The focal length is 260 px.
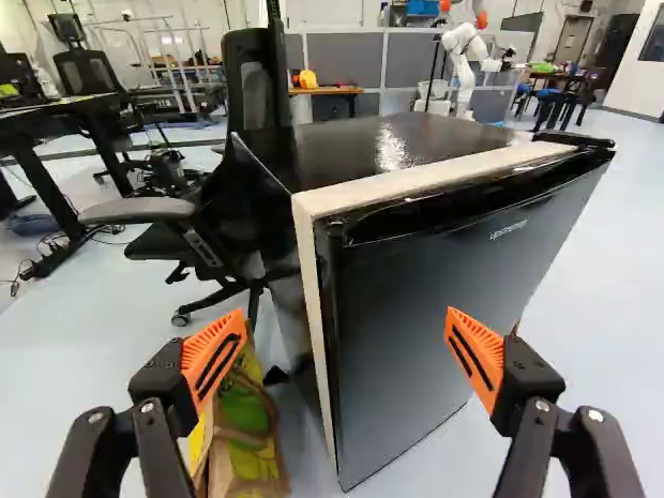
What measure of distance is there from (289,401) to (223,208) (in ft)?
2.077

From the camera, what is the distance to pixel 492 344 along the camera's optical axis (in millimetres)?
132

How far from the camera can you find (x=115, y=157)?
1816 millimetres

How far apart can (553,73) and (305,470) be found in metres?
6.160

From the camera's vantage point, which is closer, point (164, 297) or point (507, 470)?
point (507, 470)

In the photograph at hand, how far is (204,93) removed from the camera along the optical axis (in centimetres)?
468.9

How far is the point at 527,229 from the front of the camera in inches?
12.57

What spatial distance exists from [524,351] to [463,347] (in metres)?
0.036

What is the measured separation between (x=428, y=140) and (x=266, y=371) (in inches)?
33.85

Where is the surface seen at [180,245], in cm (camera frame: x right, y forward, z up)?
(-44.4, 76.9, 0.8)

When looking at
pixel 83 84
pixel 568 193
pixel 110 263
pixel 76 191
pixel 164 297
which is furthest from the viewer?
pixel 76 191

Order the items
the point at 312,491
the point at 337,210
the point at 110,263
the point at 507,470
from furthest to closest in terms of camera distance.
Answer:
the point at 110,263 → the point at 312,491 → the point at 337,210 → the point at 507,470

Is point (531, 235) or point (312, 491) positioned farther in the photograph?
point (312, 491)

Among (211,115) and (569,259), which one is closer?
(569,259)

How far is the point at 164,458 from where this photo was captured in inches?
3.35

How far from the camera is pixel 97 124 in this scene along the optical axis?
1620 mm

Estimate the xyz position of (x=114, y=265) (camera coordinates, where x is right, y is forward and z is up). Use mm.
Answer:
(-1210, 1452, -92)

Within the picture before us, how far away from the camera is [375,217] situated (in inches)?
8.11

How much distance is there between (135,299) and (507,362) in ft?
4.958

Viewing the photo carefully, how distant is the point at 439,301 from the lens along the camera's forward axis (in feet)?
0.998

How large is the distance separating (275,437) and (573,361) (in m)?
1.065

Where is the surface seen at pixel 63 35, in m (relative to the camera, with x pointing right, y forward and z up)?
(-1.726, 1.659, 1.373)

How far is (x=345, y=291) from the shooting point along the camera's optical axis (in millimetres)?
217
